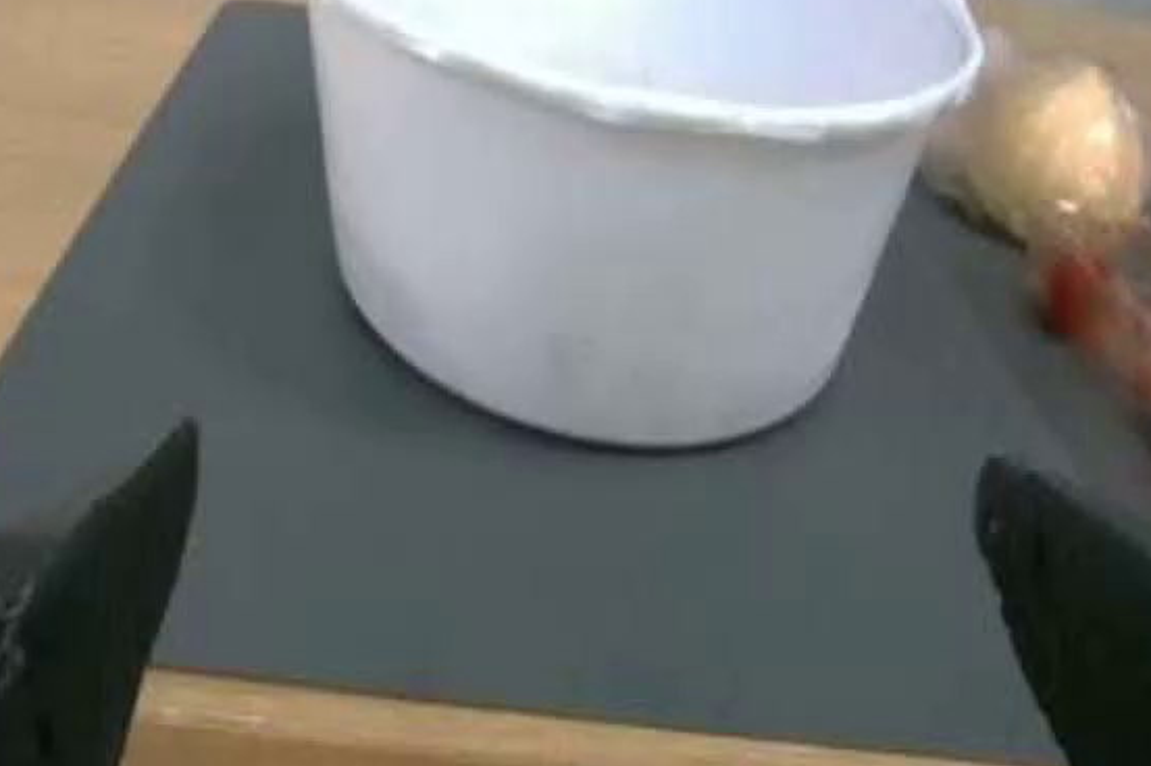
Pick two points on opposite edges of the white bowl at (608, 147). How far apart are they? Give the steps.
Real size ~ 17.8 cm
Edges: (312, 32), (878, 252)
Size in the image = sqrt((878 - 312)**2 + (252 - 32)**2) = 607 px
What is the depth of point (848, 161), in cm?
27.9
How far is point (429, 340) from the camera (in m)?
0.319
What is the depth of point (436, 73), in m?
0.267
